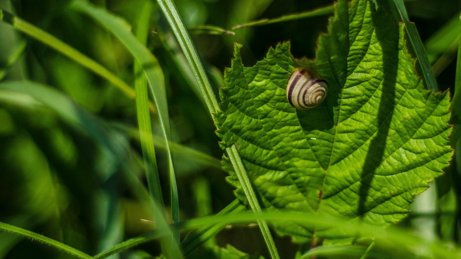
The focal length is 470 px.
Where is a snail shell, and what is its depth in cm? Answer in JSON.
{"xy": [305, 89], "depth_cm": 17.9}
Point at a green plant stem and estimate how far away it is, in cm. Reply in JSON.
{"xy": [289, 17], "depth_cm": 24.6}
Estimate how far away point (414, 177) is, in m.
0.184
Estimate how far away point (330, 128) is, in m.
0.195
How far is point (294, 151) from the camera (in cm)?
19.7
